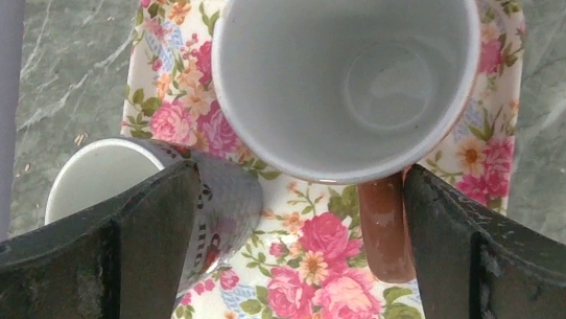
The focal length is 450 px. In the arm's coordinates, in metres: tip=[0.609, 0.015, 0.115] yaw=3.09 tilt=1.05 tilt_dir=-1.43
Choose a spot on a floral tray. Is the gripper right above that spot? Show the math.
Floral tray: at (295, 305)
Going straight down, the gripper lands at: (298, 168)
Gap right in the picture ≈ -0.035 m
Gap up in the picture ≈ -0.071 m
Picture right, in the arm's axes = (cos(yaw), sin(yaw)) = (cos(3.09), sin(3.09)) = (-0.999, 0.052)
Picture up, in the arm's axes = (-sin(yaw), cos(yaw)) = (-0.052, -0.999)
Move = gap right × picture right + gap up × picture up = -0.035 × (-0.999, 0.052) + (-0.071) × (-0.052, -0.999) = (0.039, 0.069) m
Target = tip + move = (0.609, 0.015) + (0.039, 0.069) = (0.648, 0.084) m
Length of the move = √(0.039² + 0.069²) = 0.079 m
Lined up (within 0.02 m)? 0.079 ≥ 0.02, so no
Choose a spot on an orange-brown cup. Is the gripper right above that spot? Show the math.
Orange-brown cup: at (381, 91)
Going straight down, the gripper lands at: (298, 168)
Gap right in the picture ≈ 0.016 m
Gap up in the picture ≈ 0.037 m
Picture right, in the arm's axes = (cos(yaw), sin(yaw)) = (cos(3.09), sin(3.09)) = (-0.999, 0.052)
Picture up, in the arm's axes = (-sin(yaw), cos(yaw)) = (-0.052, -0.999)
Move = gap right × picture right + gap up × picture up = 0.016 × (-0.999, 0.052) + 0.037 × (-0.052, -0.999) = (-0.018, -0.036) m
Target = tip + move = (0.609, 0.015) + (-0.018, -0.036) = (0.591, -0.021) m
Length of the move = √((-0.018)² + (-0.036)²) = 0.040 m
Lined up (within 0.02 m)? 0.040 ≥ 0.02, so no
